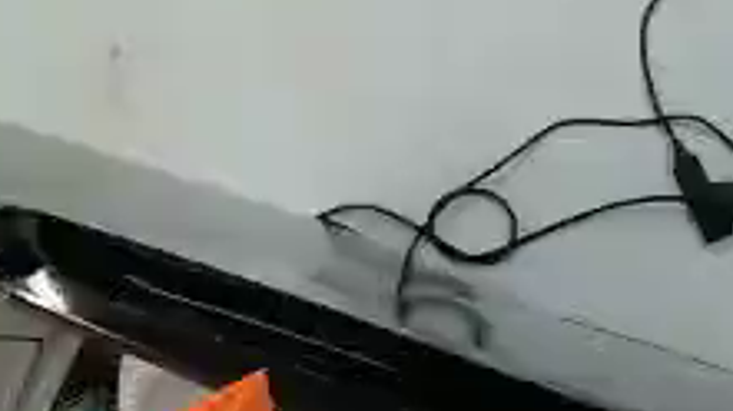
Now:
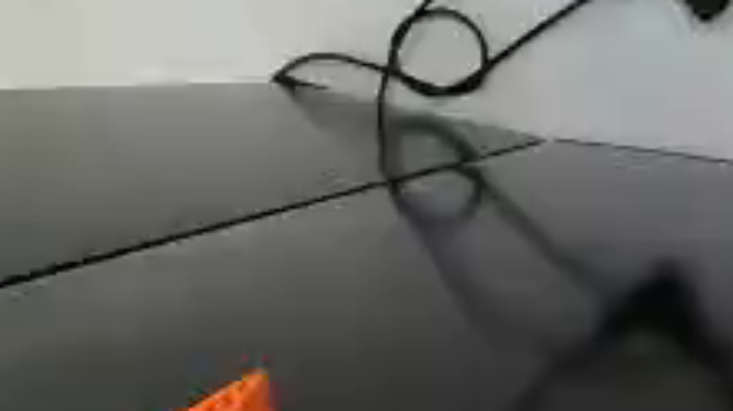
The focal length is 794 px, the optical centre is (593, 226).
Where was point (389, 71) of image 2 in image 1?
[424, 231]
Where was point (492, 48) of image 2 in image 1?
[521, 231]
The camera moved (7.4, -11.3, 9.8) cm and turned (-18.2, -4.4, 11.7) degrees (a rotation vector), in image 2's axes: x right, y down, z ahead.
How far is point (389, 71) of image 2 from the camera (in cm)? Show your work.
In image 1: (424, 231)
Lens distortion: small
With the camera's turn undone = (424, 231) rotated by (18.2, 4.4, -11.7) degrees = (459, 4)
Disparity in x = 459 - 389 = 70 px
Pixels from centre = 459 - 593 = -134 px
Depth = (focal length · move right - pixels from centre · move ahead) / disparity = (794 · 7.4 - (-134) · 9.8) / 70 = (5875.6 - (-1313.2)) / 70 = 7188.8 / 70 = 102.7 cm
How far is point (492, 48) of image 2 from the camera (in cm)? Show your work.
In image 1: (521, 231)
Lens distortion: small
With the camera's turn undone = (521, 231) rotated by (18.2, 4.4, -11.7) degrees = (556, -18)
Disparity in y = -18 - 48 = -66 px
Pixels from centre = -18 - 226 = -244 px
Depth = (focal length · move down - pixels from centre · move ahead) / disparity = (794 · (-11.3) - (-244) · 9.8) / (-66) = (-8972.2 - (-2391.2)) / (-66) = -6581 / (-66) = 99.7 cm
